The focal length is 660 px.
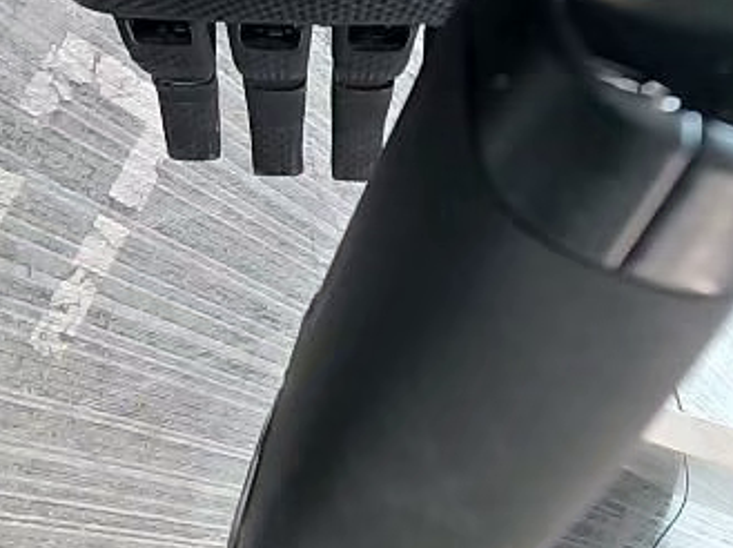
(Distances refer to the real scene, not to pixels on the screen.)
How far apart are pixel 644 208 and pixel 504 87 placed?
1.3 centimetres

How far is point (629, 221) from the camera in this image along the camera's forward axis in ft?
0.16

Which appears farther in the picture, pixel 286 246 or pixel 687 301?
pixel 286 246

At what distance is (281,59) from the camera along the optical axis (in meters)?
0.13

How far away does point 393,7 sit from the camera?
7.9 cm

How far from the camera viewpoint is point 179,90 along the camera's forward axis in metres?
0.13

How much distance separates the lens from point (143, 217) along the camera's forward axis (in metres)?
0.68

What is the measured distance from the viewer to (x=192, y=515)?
80.2 cm

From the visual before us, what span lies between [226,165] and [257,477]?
69.3cm

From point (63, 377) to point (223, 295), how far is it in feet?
0.63

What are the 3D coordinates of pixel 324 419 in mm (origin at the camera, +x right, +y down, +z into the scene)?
(-4, 13, 63)

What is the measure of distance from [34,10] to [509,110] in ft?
2.10

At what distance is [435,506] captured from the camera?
6.3 cm

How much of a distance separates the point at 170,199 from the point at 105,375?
0.637 feet

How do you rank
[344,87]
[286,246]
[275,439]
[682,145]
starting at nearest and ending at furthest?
[682,145]
[275,439]
[344,87]
[286,246]

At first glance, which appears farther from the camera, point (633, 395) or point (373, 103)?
point (373, 103)

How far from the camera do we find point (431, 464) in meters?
0.06

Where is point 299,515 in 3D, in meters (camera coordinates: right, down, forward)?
(-0.007, 0.024, 0.069)

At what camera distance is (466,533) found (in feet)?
0.21

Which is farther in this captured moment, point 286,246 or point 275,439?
point 286,246

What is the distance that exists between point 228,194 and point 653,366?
720 mm

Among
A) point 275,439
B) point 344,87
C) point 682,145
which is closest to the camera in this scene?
point 682,145

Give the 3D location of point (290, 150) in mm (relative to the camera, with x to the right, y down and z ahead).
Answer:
(-21, -35, 182)
